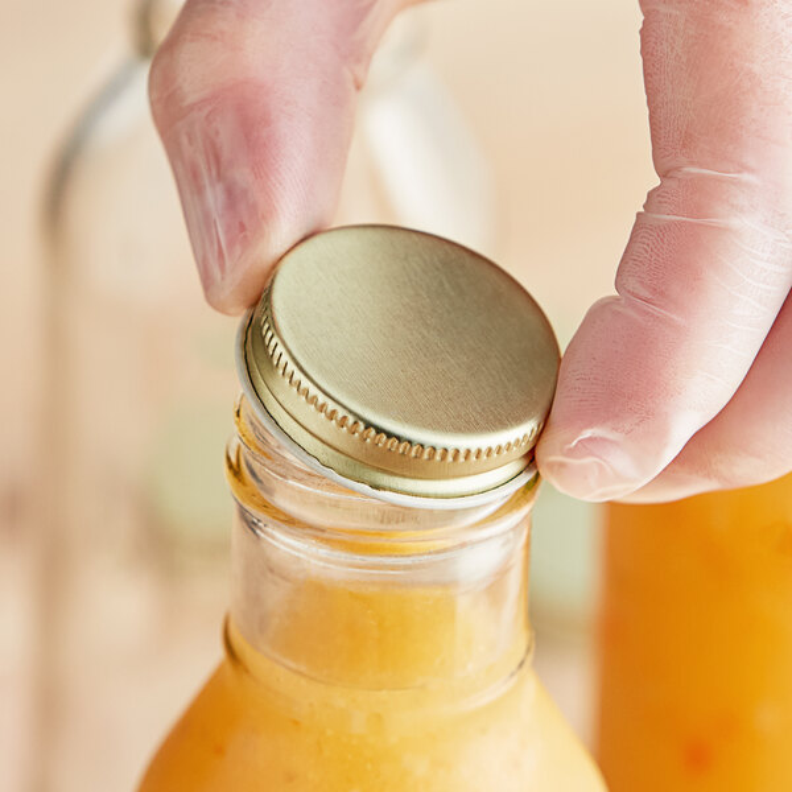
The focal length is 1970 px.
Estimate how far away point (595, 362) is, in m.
0.26
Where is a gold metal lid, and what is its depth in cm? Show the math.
Location: (400, 363)
Edges: (258, 305), (543, 421)
Apparent span = √((543 − 258)² + (421 − 305)²) = 308 px
True span ≈ 3.9 cm
Distance = focal length × true span ÷ apparent span = 1970 × 3.9 ÷ 308 = 24.9 cm
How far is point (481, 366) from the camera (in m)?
0.25
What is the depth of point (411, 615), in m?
0.26
